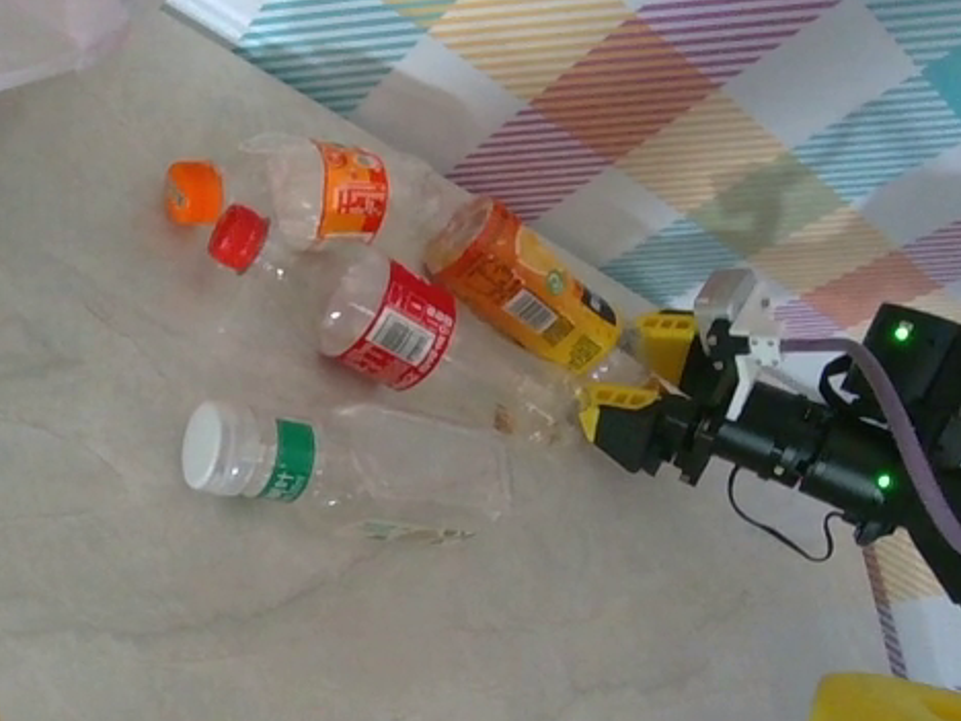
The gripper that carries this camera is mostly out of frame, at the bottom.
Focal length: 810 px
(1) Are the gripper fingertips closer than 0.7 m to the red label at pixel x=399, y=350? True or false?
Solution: True.
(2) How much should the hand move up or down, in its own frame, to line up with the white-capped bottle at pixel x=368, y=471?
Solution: Down 114 mm.
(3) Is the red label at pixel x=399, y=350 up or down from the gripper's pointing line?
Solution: Down.
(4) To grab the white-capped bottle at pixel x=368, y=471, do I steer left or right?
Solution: Left.
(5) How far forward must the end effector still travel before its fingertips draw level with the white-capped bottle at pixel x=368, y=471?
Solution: 254 mm.
